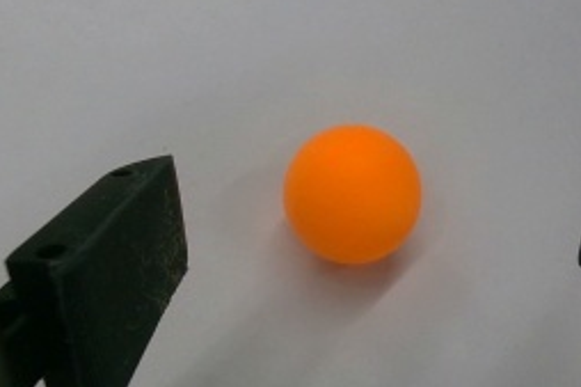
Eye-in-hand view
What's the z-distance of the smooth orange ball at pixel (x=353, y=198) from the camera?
~12.9 cm
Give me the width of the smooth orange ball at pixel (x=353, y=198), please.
~3.7 cm
